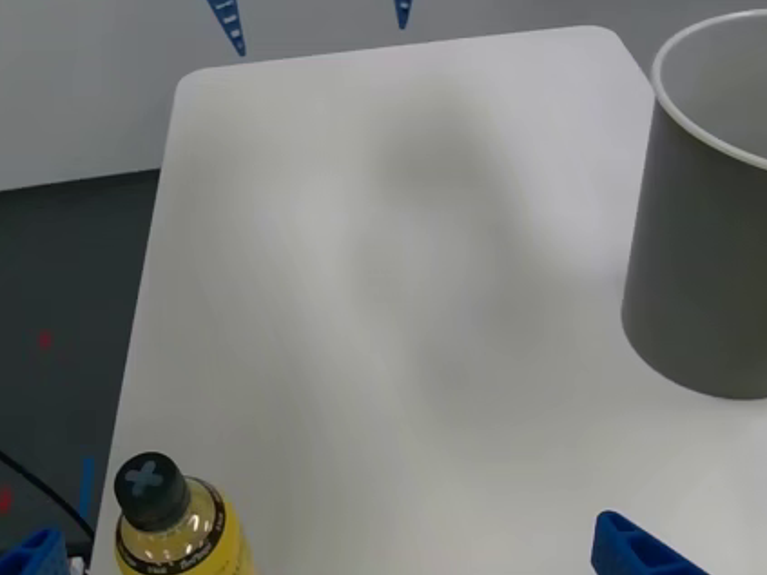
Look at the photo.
(1) Horizontally speaking, does the black cap at (145, 492) need to move left or right to be in the middle of the image?
Solution: Right.
(2) Do you think the black cap at (145, 492) is narrow enough for the gripper fingers if they open to 2 cm? (Y/N)
Solution: N.
(3) In camera-relative terms, what left/right, up/down and forward/back movement carries the bottle at (187, 555) to the position of the black cap at (145, 492)?
Solution: 1.5 cm left, then 3.4 cm up, then 1.8 cm back.
